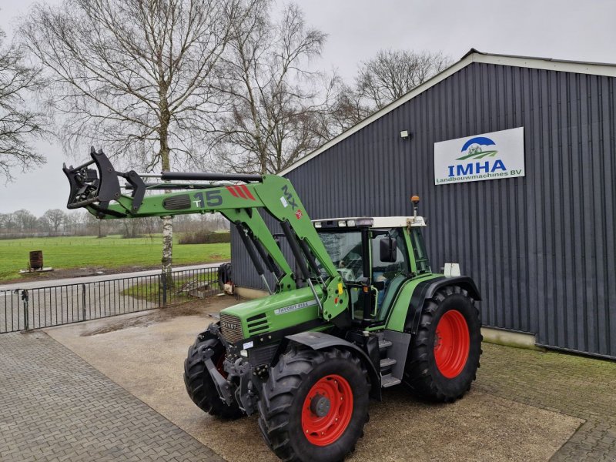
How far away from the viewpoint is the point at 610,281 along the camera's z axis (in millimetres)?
6512

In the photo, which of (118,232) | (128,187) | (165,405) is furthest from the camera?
(118,232)

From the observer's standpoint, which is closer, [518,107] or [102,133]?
[518,107]

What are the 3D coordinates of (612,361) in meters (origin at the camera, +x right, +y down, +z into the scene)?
(5.08, 2.18, 6.55)

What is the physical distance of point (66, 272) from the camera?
2416 cm

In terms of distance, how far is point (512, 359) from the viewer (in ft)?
22.5

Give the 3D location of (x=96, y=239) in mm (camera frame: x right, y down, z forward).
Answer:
(-30268, 1158, 56250)

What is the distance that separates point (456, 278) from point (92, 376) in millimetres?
6232

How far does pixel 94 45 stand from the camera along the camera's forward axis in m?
14.6

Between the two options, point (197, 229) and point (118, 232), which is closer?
point (197, 229)

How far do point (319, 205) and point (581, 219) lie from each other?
653 centimetres

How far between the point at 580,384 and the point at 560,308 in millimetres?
1682

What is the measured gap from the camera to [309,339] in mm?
4059

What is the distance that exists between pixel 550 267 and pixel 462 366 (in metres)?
3.07

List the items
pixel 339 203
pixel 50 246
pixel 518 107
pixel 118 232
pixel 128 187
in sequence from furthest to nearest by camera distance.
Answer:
pixel 118 232, pixel 50 246, pixel 339 203, pixel 518 107, pixel 128 187

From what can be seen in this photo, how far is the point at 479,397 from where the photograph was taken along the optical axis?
17.5 feet

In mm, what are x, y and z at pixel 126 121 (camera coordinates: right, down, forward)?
(-7166, -4336, 15523)

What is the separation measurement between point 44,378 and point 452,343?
6.75 metres

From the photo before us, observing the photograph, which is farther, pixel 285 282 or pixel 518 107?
pixel 518 107

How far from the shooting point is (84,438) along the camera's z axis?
4.61 m

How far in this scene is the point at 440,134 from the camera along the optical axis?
8.71 m

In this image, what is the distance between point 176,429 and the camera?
4.74 metres

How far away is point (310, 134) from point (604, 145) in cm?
1988
